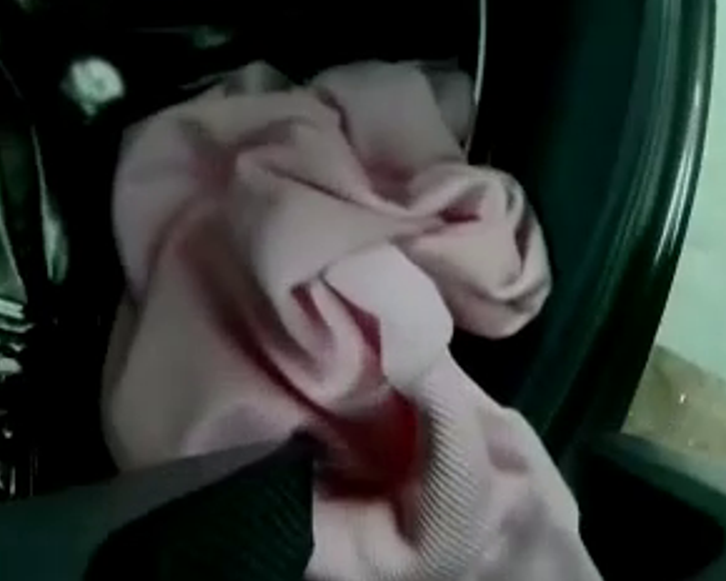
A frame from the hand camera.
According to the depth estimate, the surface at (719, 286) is 694mm from the camera.
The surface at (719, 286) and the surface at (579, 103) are 993mm apart.
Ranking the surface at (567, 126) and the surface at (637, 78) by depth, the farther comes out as the surface at (567, 126).
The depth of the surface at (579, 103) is 127mm.
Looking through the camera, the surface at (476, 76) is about 166mm away.
